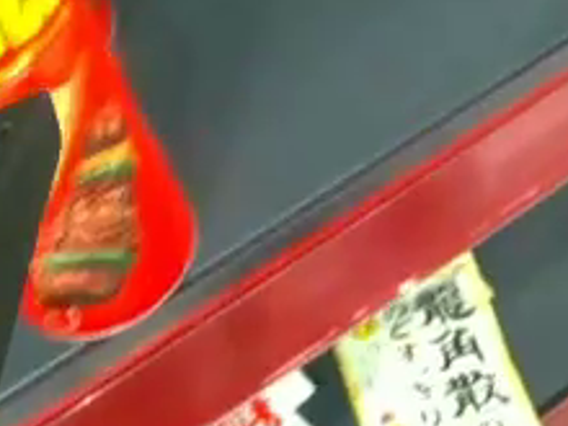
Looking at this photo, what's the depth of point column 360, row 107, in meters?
0.295 m
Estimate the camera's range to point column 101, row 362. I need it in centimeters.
26.5 cm
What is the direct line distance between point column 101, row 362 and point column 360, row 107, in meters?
0.121 m
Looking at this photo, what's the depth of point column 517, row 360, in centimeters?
66.1 cm
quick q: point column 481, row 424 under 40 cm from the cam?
No
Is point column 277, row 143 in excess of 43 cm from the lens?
No
